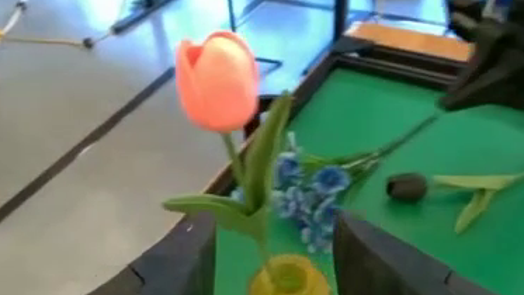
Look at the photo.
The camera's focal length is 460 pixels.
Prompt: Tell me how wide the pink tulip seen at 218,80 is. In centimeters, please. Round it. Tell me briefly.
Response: 4 centimeters or so.

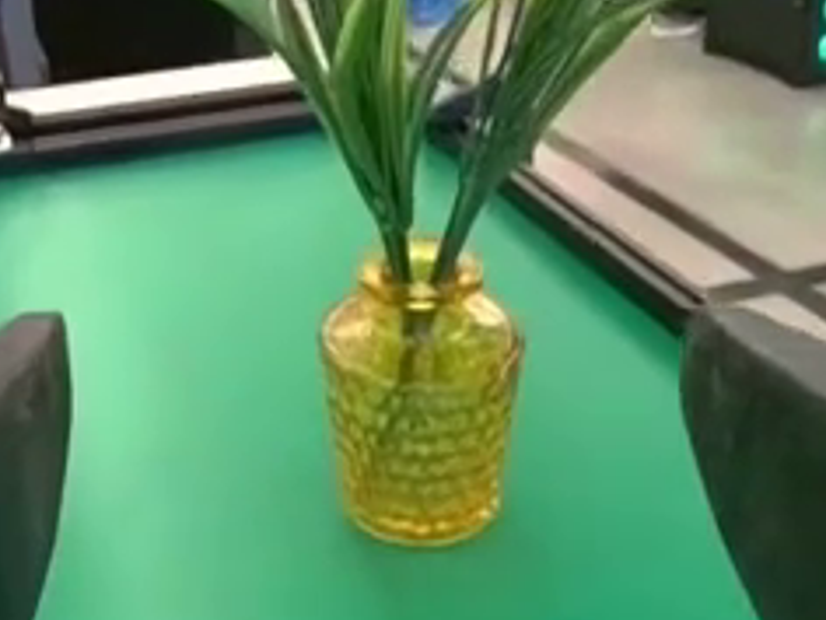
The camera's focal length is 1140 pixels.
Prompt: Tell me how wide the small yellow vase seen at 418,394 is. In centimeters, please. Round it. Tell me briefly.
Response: 7 centimeters or so.

